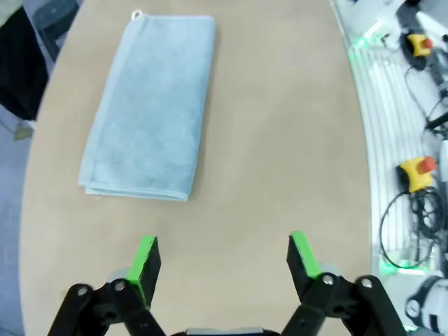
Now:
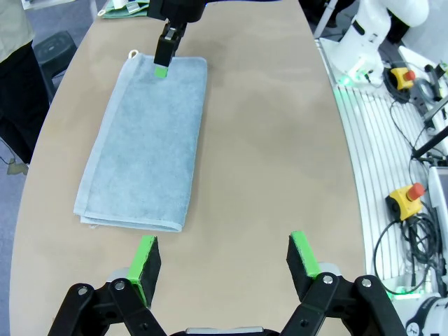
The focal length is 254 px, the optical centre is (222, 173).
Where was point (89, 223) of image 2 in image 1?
[95, 194]
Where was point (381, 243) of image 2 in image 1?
[388, 214]
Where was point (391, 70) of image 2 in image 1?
[408, 36]
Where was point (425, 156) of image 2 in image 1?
[438, 128]
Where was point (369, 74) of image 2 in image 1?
[385, 38]
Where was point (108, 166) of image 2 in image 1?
[112, 135]
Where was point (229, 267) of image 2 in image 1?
[235, 237]
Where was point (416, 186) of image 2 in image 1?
[427, 159]
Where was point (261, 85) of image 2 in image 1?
[272, 46]
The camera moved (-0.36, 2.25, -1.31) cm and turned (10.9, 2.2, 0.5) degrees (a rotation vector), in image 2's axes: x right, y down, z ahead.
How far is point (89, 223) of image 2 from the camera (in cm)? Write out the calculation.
In image 1: (95, 194)
Lens distortion: too large to triangulate
Estimated depth ≈ 34.8 cm
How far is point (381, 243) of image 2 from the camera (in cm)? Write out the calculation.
In image 1: (388, 214)
Lens distortion: too large to triangulate
Estimated depth ≈ 54.1 cm
